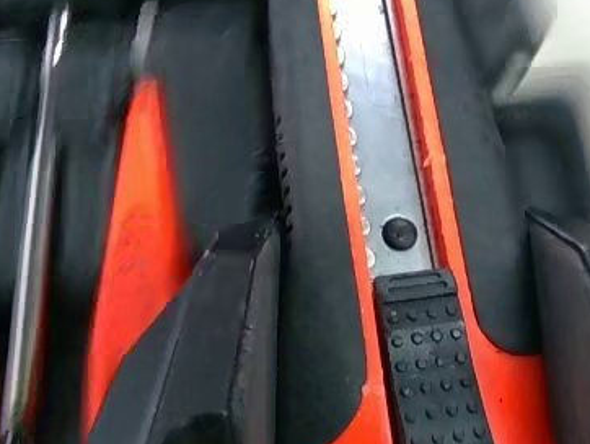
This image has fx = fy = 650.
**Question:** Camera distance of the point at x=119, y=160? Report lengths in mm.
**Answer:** 112 millimeters

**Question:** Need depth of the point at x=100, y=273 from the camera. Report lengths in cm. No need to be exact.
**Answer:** 11 centimeters

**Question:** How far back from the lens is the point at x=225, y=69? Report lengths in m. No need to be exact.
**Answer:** 0.11 meters

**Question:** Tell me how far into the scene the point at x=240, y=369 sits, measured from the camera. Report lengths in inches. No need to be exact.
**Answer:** 3 inches

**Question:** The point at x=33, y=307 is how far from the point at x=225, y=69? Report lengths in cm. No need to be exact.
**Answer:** 5 centimeters

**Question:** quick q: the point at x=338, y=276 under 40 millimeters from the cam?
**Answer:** no

